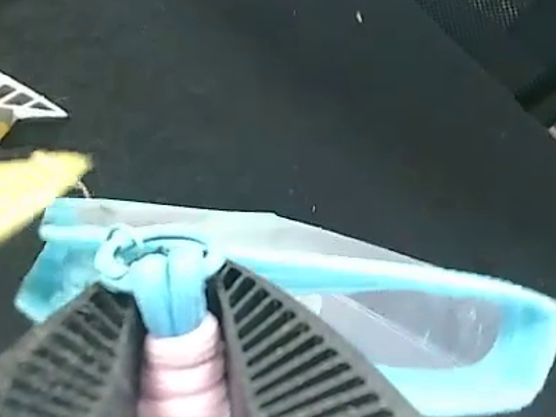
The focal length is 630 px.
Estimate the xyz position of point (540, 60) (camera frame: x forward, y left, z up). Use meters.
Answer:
(0.577, -0.233, 0.133)

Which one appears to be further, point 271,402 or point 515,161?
point 515,161

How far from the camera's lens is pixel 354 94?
1.382ft

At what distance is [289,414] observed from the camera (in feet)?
0.29

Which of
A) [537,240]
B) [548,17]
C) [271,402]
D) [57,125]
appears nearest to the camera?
[271,402]

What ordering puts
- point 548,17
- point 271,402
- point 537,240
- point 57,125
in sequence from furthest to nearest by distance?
point 548,17 > point 537,240 > point 57,125 > point 271,402

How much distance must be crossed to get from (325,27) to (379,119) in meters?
0.08

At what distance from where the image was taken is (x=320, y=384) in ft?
0.31

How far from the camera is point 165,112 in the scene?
1.202 ft

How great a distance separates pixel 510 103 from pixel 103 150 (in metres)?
0.30

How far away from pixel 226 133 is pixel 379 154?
101 mm

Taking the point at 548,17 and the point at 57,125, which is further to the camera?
the point at 548,17

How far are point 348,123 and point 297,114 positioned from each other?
3.5 centimetres

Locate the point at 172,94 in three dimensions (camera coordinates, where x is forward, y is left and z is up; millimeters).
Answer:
(373, 64, 69)

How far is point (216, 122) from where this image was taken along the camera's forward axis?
37.6cm

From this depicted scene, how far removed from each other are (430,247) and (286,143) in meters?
0.11

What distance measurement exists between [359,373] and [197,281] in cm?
3.4

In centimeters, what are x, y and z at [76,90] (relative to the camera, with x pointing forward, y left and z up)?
(35.2, 11.6, 6.8)

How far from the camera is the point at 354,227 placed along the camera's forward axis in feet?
1.25

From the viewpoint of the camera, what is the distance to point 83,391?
9.0 cm

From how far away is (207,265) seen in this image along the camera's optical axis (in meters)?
0.12

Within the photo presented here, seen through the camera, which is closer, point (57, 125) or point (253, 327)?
point (253, 327)

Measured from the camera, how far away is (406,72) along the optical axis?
1.465 feet
